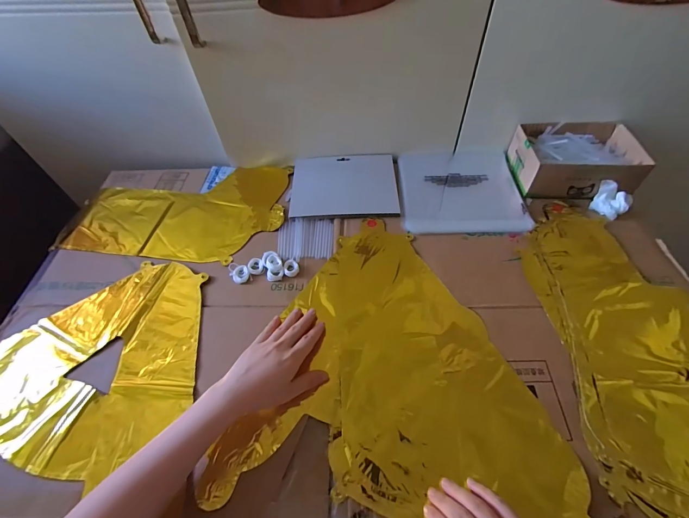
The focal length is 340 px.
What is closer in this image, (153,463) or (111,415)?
(153,463)

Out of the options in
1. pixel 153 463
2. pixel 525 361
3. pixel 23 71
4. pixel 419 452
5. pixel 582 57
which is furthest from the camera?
pixel 23 71

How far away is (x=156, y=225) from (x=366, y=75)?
48.1 centimetres

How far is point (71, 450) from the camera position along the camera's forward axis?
0.392 m

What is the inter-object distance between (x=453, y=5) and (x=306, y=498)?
0.766 meters

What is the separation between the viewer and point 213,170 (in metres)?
0.687

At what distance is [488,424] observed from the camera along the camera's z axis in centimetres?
38.9

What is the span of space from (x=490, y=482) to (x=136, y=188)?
2.468 ft

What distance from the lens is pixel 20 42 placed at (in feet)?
2.336

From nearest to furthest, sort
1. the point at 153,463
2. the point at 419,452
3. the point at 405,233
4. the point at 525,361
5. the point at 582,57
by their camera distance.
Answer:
the point at 153,463 < the point at 419,452 < the point at 525,361 < the point at 405,233 < the point at 582,57

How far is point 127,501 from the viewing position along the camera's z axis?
11.74 inches

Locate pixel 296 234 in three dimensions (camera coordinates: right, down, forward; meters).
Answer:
(-0.080, -0.041, 0.567)

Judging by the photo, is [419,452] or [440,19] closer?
[419,452]

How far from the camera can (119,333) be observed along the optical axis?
1.540ft

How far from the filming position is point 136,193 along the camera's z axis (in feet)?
2.150

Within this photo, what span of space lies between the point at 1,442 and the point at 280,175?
0.563 m

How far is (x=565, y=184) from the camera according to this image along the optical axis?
57.6 centimetres

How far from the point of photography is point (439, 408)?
0.404 metres

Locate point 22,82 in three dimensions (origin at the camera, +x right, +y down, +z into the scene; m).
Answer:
(-0.708, -0.388, 0.739)

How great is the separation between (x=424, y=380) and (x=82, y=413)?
42.5 centimetres

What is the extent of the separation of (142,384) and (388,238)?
1.328ft

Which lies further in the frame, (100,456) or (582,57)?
(582,57)

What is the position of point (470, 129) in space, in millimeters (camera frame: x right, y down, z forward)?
(289, -298, 773)
